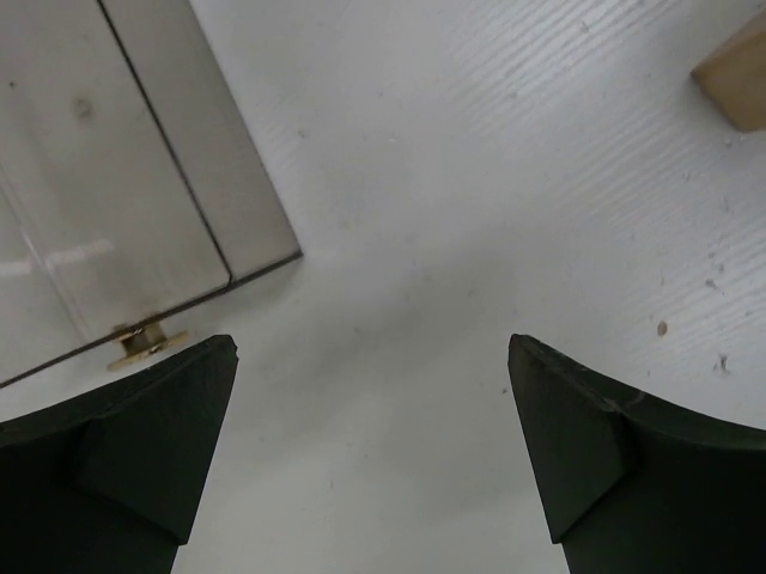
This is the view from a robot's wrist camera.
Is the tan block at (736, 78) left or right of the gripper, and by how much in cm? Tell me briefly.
11.2 centimeters right.
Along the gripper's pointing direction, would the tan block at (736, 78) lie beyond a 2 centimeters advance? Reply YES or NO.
YES
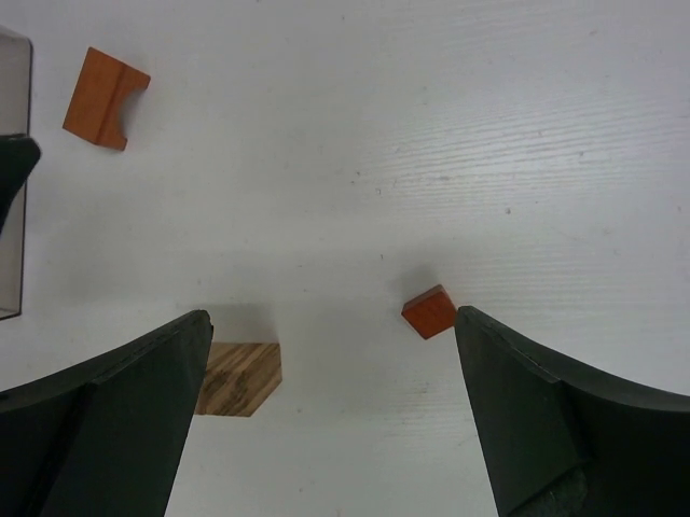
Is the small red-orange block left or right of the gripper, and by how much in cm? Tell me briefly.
5.8 centimeters right.
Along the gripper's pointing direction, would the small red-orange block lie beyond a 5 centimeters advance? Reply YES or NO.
YES
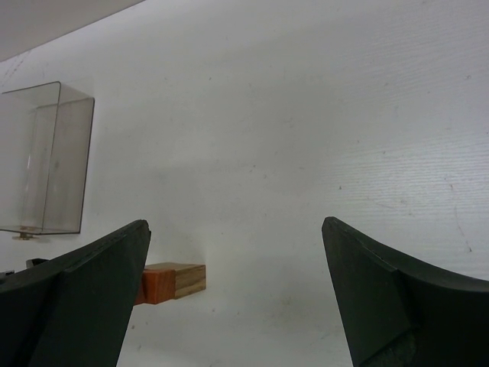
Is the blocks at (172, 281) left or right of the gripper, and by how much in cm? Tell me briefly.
7.0 centimeters left.
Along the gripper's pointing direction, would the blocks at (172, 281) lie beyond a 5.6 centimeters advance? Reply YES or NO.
NO
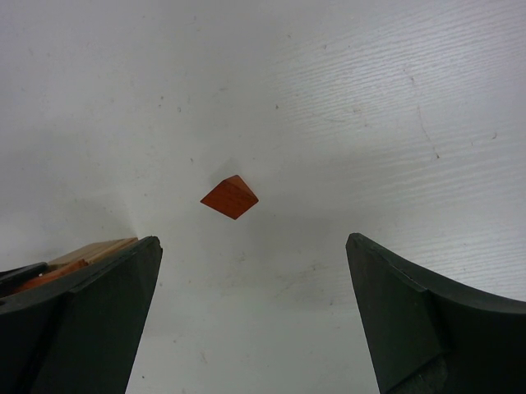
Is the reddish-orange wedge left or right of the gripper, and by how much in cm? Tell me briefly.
2.3 centimeters left.
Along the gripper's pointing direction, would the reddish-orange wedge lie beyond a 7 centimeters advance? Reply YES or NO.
YES
